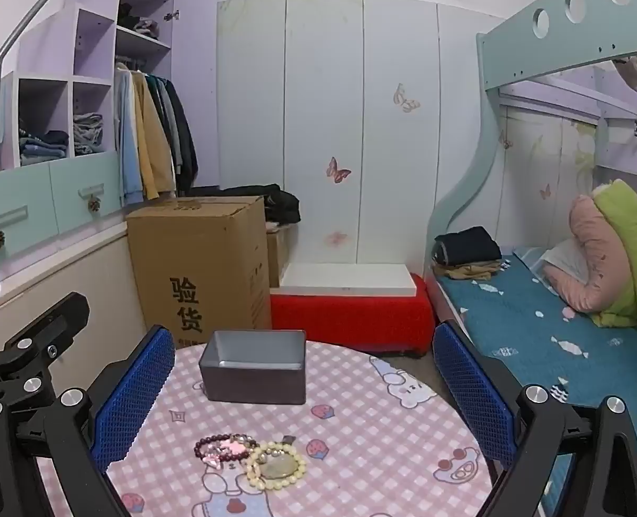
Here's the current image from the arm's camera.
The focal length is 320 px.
- What's the camera depth reading for the spot at (546,81)?
[A] 51 centimeters
[B] 98 centimeters
- [B]
- So how far away from us is the spot at (262,97) in this picture?
[A] 150 centimeters
[B] 897 centimeters
[C] 494 centimeters
[D] 272 centimeters
- [A]
- Is the spot at (149,94) or the spot at (535,264) the nearer one?
[A] the spot at (149,94)
[B] the spot at (535,264)
- [A]
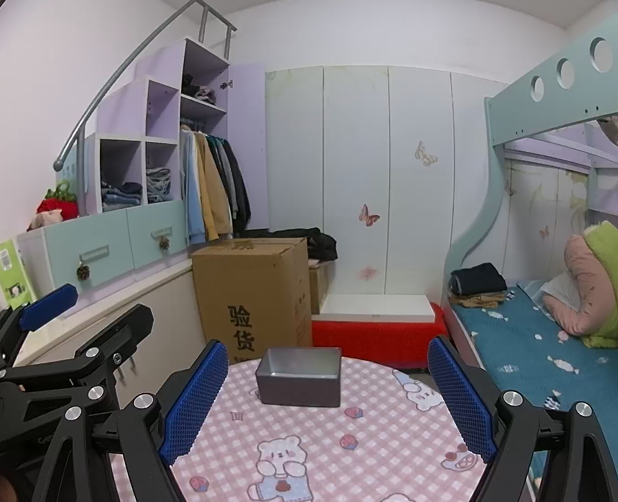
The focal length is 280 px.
- What's the camera depth reading for the spot at (201,136)?
[A] 63 centimeters
[B] 129 centimeters
- [B]
- So how far away from us is the spot at (492,268) in this picture?
[A] 137 centimeters
[B] 457 centimeters
[C] 251 centimeters
- [A]
- Is the spot at (537,316) or the spot at (248,223) the nearer one?
[A] the spot at (537,316)
[B] the spot at (248,223)
- [A]
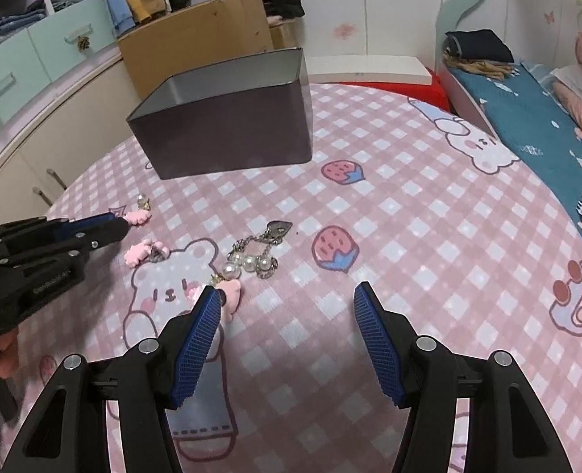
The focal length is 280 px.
- What's the camera depth reading for the spot at (473,208)?
[A] 16 centimeters
[B] 10 centimeters
[C] 6 centimeters
[D] 4 centimeters
- [A]
- So how far away from us is the spot at (417,384) in this picture (centimeters)?
- 6 centimeters
- Is the spot at (218,316) or the spot at (113,214) the nearer one?
[A] the spot at (113,214)
[B] the spot at (218,316)
- [B]
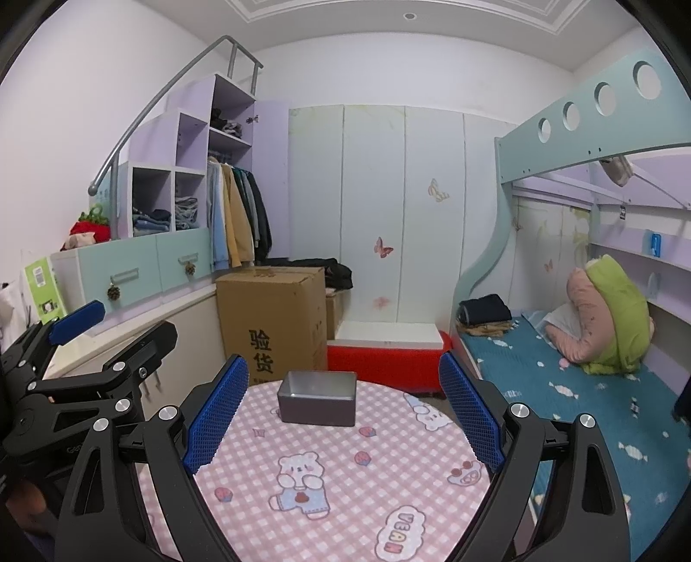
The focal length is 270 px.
- What's the camera depth reading for the spot at (207,309)?
[A] 110 centimeters
[B] 26 centimeters
[C] 54 centimeters
- [A]
- So how far away from us is the spot at (135,372) in this picture?
[A] 32 centimeters
[B] 9 centimeters
[C] 5 centimeters
[D] 17 centimeters
- [B]
- Is the spot at (217,466) or the spot at (274,116) the nearer one?
[A] the spot at (274,116)
[B] the spot at (217,466)
- [B]
